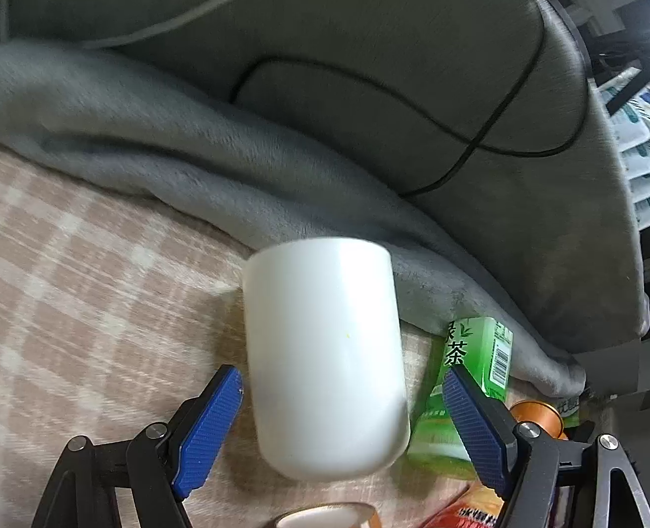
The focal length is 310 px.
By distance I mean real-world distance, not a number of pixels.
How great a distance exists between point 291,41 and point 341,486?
0.772 ft

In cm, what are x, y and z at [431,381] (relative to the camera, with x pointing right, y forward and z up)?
(8.3, 21.5, -9.1)

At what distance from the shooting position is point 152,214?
14.0 centimetres

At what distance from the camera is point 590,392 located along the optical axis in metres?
0.575

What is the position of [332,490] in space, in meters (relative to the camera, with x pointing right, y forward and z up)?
(0.003, 0.141, -0.129)

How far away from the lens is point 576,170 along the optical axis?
130 mm

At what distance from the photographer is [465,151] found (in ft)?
0.480

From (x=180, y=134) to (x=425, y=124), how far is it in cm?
11.9

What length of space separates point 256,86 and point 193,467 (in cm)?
16.5

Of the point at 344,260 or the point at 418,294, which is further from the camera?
the point at 418,294

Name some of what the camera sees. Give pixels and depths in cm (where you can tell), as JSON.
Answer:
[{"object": "grey blanket roll", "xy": [200, 155], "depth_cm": 13.3}, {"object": "white cup", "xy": [324, 354], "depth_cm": 10.2}, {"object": "checked cloth", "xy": [51, 274]}]

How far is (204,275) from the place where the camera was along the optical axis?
14.8 centimetres

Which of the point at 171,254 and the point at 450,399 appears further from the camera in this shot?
the point at 171,254

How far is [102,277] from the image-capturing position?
116 millimetres

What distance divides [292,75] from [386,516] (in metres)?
0.268

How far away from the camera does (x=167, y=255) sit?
0.456ft

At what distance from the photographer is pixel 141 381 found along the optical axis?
0.112 metres

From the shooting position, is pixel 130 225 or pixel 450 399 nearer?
pixel 450 399
